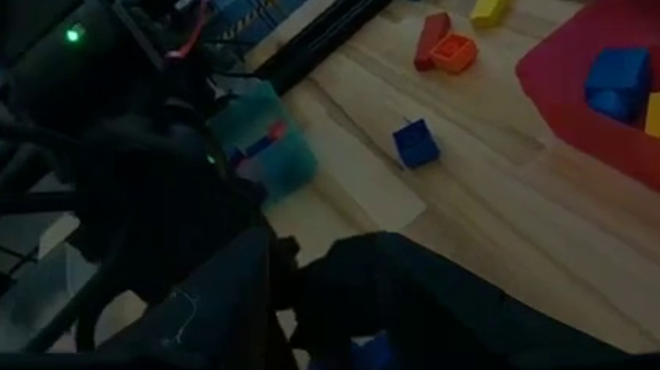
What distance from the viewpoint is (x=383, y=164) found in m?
0.49

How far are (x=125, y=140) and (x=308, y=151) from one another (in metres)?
0.34

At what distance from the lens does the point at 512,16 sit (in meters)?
0.52

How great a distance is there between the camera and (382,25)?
2.112 ft

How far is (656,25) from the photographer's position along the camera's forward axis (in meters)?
0.39

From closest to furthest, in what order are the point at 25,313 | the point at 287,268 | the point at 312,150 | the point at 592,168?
the point at 287,268
the point at 592,168
the point at 312,150
the point at 25,313

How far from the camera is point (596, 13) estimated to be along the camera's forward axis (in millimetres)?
384

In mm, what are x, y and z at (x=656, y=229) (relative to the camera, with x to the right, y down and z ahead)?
(199, 27, 330)

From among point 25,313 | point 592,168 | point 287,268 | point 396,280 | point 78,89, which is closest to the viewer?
point 396,280

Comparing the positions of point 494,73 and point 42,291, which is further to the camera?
point 42,291

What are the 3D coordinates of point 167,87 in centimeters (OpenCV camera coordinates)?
(-8.0, -4.8, 23.9)

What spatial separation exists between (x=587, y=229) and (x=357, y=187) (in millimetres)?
200

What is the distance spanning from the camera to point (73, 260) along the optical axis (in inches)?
22.58

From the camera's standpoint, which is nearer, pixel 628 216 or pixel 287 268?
pixel 287 268

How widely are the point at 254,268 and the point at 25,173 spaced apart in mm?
987

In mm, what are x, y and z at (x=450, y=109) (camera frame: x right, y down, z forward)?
(112, -72, 487)

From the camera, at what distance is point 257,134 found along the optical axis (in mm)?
594

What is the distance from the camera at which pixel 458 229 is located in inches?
15.83

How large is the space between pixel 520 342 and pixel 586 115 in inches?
12.34

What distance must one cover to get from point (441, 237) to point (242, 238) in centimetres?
32.4

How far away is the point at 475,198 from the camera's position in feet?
1.35

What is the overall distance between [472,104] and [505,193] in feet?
0.36
